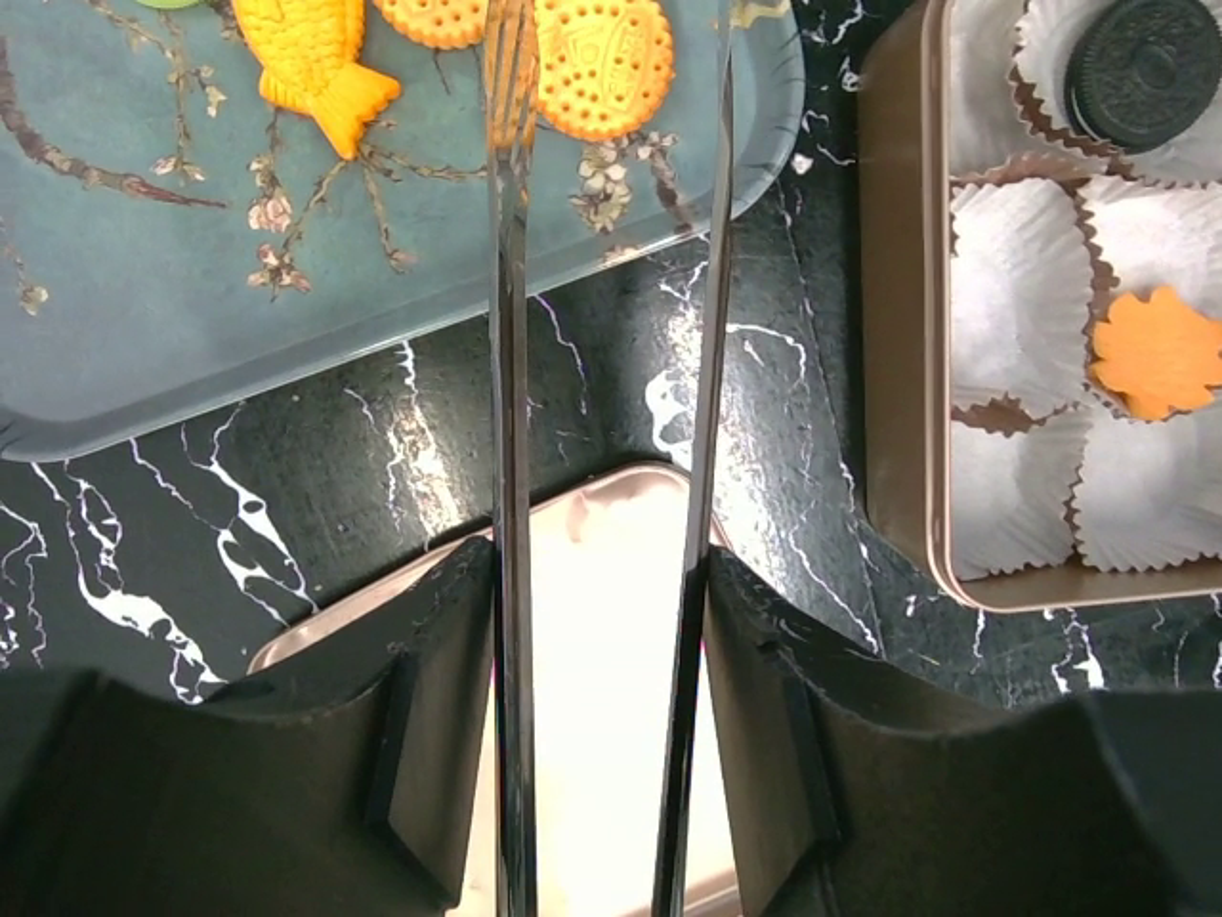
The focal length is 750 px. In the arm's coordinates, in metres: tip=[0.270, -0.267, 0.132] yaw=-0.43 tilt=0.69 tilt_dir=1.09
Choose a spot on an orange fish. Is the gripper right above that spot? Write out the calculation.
Orange fish: pixel (316, 58)
Spot straight below the gripper: (595, 458)
Offset right in the picture ≈ -0.084 m
Offset up in the picture ≈ 0.124 m
Picture right, in the arm's axes = (cos(yaw), sin(yaw)) = (cos(-0.43), sin(-0.43)) = (0.909, -0.417)
Picture up, in the arm's axes = (-sin(yaw), cos(yaw)) = (0.417, 0.909)
Move = offset right · picture right + offset up · picture up = -0.084 · (0.909, -0.417) + 0.124 · (0.417, 0.909) = (-0.025, 0.148) m
Target = tip + move = (0.270, -0.267) + (-0.025, 0.148) = (0.245, -0.119) m
Length of the move = √((-0.025)² + 0.148²) = 0.150 m
Lined up (within 0.02 m)? 0.150 ≥ 0.02, so no
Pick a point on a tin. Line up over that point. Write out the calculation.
Tin: pixel (894, 287)
Spot straight below the gripper: (595, 458)
Offset right in the picture ≈ 0.091 m
Offset up in the picture ≈ 0.059 m
Picture right, in the arm's axes = (cos(yaw), sin(yaw)) = (cos(-0.43), sin(-0.43)) = (0.909, -0.417)
Picture up, in the arm's axes = (-sin(yaw), cos(yaw)) = (0.417, 0.909)
Move = offset right · picture right + offset up · picture up = 0.091 · (0.909, -0.417) + 0.059 · (0.417, 0.909) = (0.107, 0.016) m
Target = tip + move = (0.270, -0.267) + (0.107, 0.016) = (0.377, -0.251) m
Length of the move = √(0.107² + 0.016²) = 0.108 m
Lined up before the move (within 0.02 m)? 0.108 ≥ 0.02, so no
